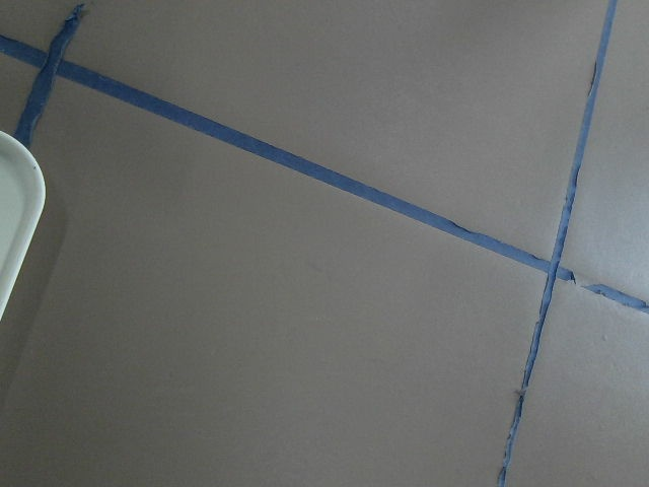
(1) Please report the distance between the lens and the spot at (356, 87).
Solution: 338 millimeters
(2) Pick the farther one: the spot at (465, 39) or the spot at (632, 457).
Solution: the spot at (632, 457)
(3) How much more distant than the spot at (68, 320) is the spot at (535, 342)?
Solution: 129 millimeters
(4) Tell me the distance from the camera to the spot at (153, 252).
Solution: 288 millimeters
